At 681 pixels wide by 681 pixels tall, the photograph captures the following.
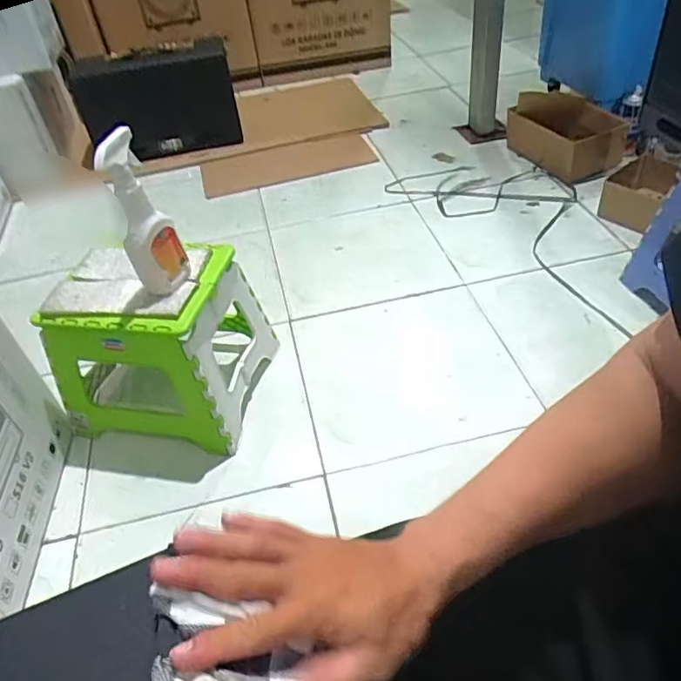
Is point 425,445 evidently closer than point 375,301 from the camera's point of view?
Yes

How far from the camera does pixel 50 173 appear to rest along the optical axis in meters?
1.70

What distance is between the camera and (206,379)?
2.895ft

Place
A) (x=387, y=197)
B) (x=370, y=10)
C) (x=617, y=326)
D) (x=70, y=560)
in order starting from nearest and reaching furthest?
1. (x=70, y=560)
2. (x=617, y=326)
3. (x=387, y=197)
4. (x=370, y=10)

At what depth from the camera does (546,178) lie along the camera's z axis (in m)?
1.55

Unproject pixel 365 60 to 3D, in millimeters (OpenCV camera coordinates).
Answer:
(101, -1144, 2289)

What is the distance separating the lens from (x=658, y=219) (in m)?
1.04

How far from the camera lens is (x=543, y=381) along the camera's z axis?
1.07 m

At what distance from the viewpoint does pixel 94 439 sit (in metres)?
1.02

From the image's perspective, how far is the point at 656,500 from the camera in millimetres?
355

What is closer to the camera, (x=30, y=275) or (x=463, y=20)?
(x=30, y=275)

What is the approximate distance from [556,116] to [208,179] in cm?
110.9

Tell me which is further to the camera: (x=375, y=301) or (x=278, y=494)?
(x=375, y=301)

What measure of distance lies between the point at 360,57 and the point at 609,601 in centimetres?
232.1

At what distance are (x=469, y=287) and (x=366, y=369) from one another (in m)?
0.34

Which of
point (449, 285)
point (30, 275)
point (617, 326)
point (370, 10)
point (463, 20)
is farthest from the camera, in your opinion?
point (463, 20)

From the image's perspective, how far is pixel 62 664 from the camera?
1.135 feet

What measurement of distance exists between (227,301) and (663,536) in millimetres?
756

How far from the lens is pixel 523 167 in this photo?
5.376 ft

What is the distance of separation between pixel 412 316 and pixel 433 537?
0.86 meters

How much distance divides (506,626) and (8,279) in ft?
4.64

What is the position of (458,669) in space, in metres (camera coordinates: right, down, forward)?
(0.086, 0.241, 0.410)

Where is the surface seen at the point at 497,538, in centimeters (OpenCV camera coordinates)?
(10.0, 12.6, 35.7)
